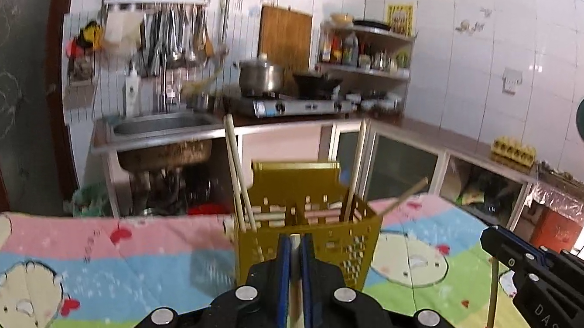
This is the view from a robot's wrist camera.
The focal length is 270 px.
<question>Does the pot at x=262, y=76 fit in 110 millimeters of space side to side?
Options: No | Yes</question>
<answer>No</answer>
<question>How far does the camera sit from the yellow utensil basket at x=293, y=198?
Options: 317 millimeters | 573 millimeters</question>
<answer>317 millimeters</answer>
